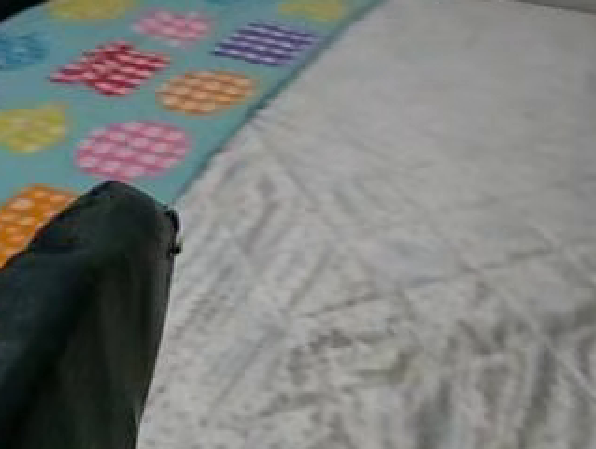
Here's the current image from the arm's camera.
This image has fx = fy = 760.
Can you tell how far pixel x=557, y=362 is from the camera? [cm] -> 58.9 centimetres.
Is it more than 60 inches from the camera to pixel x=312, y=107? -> No.
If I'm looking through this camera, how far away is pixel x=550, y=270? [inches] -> 26.8 inches.
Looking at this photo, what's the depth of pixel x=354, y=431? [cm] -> 54.1 centimetres.
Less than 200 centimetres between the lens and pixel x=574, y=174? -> Yes.
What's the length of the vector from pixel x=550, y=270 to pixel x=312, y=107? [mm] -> 384 millimetres.
